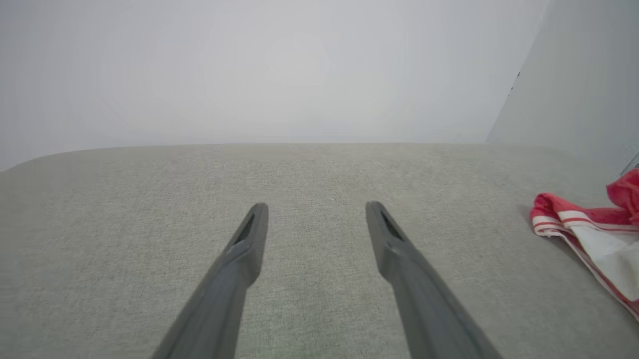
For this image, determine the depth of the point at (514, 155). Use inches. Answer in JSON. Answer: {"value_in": 17.2}
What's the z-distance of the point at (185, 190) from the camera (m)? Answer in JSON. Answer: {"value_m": 0.278}
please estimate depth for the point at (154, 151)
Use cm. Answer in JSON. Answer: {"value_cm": 35.9}
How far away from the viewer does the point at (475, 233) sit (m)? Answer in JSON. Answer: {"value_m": 0.249}
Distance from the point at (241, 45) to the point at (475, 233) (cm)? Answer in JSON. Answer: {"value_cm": 47.0}
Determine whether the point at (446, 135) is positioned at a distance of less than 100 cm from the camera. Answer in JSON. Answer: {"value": true}
